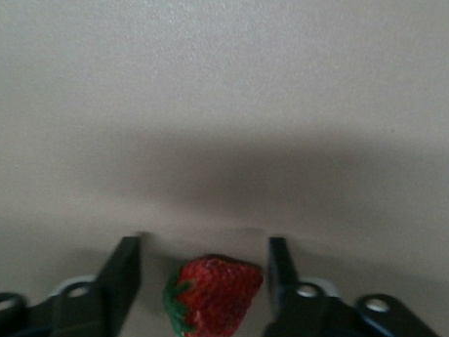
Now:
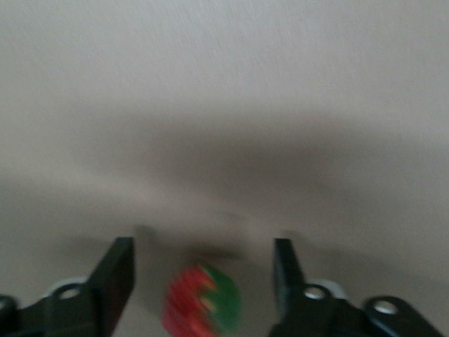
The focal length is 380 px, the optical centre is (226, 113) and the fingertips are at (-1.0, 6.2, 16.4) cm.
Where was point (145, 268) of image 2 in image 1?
[152, 275]
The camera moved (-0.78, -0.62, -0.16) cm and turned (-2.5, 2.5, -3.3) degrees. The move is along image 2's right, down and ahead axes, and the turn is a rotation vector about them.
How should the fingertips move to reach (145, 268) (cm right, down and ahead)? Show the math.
In image 1: (152, 275)
Lens distortion: small
Without the rotation = (152, 275) rotated by (2.5, -2.5, 3.3) degrees = (127, 252)
Shift in x = 127 - 145 = -18 px
Pixels from centre = 127 - 226 = -99 px
Depth = (focal length · move right - pixels from centre · move ahead) / shift = (380 · (-0.78) - (-99) · (-0.16)) / (-18) = (-296.4 - 15.84) / (-18) = -312.24 / (-18) = 17.3 cm
Right of the camera = (x - centre x) · depth / focal length = (145 - 226) · 17.3 / 380 = -3.7 cm
Down from the camera = (y - centre y) · depth / focal length = (268 - 113) · 17.3 / 380 = 7.1 cm
From the fingertips = (right, down, depth) - fingertips = (-3.7, 7.1, 17.3) - (-1.0, 6.2, 16.4) = (-2.7, 0.9, 0.9) cm
Between the fingers? maybe
